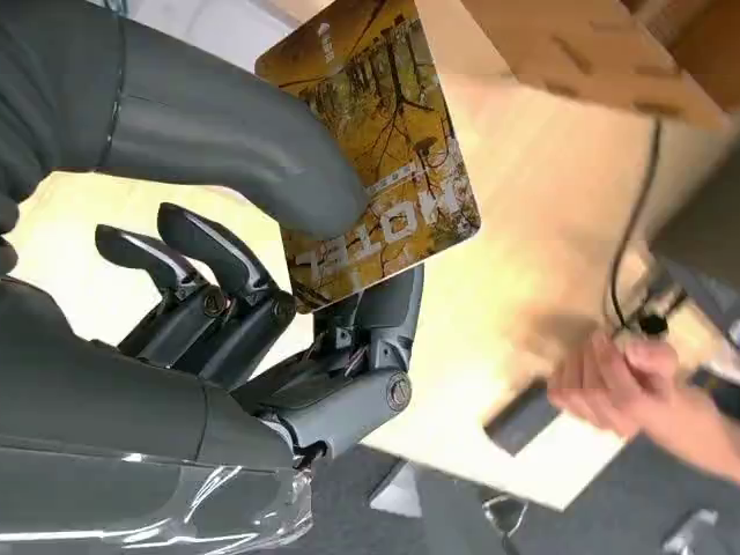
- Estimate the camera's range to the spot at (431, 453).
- About 0.468 meters.
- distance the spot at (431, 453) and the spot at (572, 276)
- About 0.206 meters.
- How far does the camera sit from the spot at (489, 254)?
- About 0.375 meters.
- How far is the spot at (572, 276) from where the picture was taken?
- About 0.427 meters.
